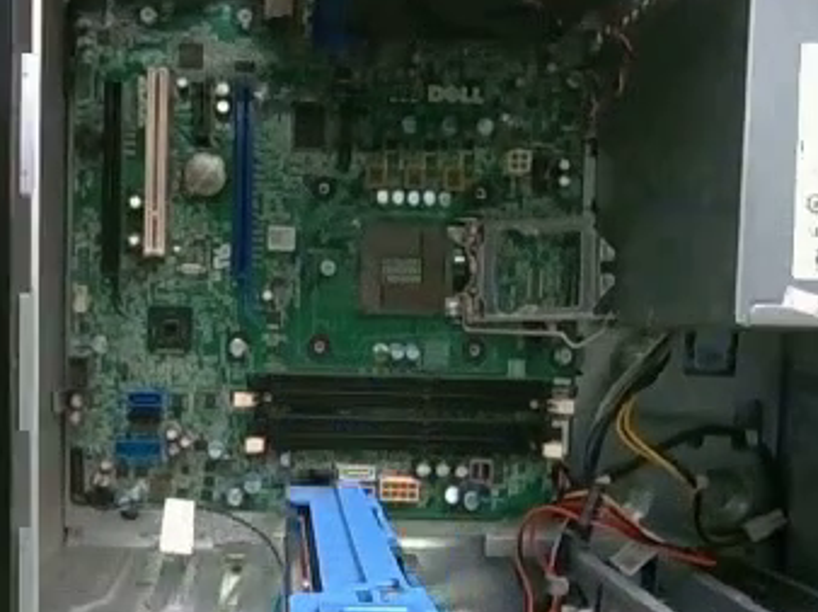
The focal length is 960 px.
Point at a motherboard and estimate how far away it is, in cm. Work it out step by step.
Location: (335, 264)
Opposite edges: (72, 246), (599, 250)
Size in the image = √((599 − 72)² + (250 − 246)²) = 527 px
Actual size ≈ 24.8 cm
Depth = focal length × actual size / size in the image = 960 × 24.8 / 527 = 45.2 cm
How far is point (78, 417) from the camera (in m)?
0.46
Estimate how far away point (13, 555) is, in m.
0.31
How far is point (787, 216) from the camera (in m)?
0.32
